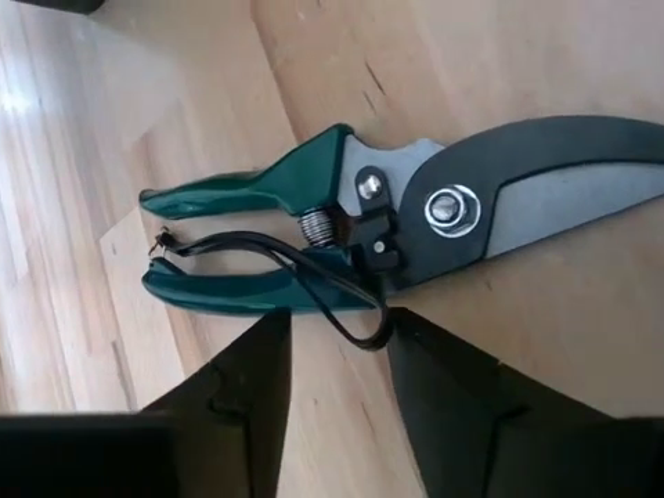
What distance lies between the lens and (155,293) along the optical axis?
161 mm

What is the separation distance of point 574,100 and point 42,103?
27.7 centimetres

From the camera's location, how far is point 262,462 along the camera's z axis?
7.1 cm

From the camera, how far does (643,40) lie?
0.297 feet

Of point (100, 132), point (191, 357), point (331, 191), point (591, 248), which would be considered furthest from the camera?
point (100, 132)

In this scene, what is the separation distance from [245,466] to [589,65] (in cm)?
10.0

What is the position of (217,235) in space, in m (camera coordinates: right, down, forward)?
(-0.040, -0.005, 0.152)

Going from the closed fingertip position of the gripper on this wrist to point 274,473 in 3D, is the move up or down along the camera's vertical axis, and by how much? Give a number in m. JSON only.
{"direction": "down", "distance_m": 0.022}

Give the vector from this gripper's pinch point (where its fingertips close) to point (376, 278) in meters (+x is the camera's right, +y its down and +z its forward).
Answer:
(0.009, -0.012, 0.006)

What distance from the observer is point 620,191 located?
90 millimetres

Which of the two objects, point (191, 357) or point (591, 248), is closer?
point (591, 248)

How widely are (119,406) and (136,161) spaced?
121 mm

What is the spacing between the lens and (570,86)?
0.098m

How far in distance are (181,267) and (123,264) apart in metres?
0.052

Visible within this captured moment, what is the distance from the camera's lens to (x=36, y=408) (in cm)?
27.9

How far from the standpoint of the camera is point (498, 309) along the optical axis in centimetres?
10.7

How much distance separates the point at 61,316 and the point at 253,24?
20.3cm

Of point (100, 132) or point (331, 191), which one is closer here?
point (331, 191)

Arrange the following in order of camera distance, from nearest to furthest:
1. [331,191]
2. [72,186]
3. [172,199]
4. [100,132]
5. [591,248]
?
[591,248]
[331,191]
[172,199]
[100,132]
[72,186]

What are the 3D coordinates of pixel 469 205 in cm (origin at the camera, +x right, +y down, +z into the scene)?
(3.1, -1.0, 10.3)

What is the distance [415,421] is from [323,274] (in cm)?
4.7

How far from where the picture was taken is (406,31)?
0.118m

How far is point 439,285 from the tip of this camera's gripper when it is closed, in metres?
0.027

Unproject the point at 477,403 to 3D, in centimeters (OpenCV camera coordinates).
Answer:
(2.0, 2.2, 6.4)

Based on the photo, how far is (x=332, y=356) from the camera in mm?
136

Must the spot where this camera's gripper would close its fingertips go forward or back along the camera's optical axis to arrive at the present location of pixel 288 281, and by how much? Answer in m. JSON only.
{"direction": "forward", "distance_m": 0.021}

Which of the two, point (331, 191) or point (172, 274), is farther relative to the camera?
point (172, 274)
